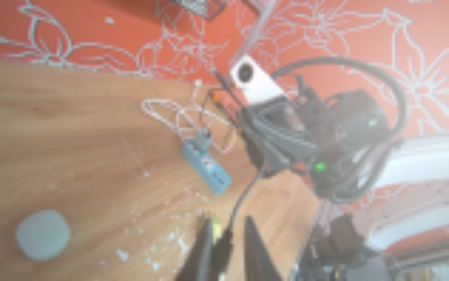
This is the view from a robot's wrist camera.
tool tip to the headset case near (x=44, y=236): 10.4 inches.
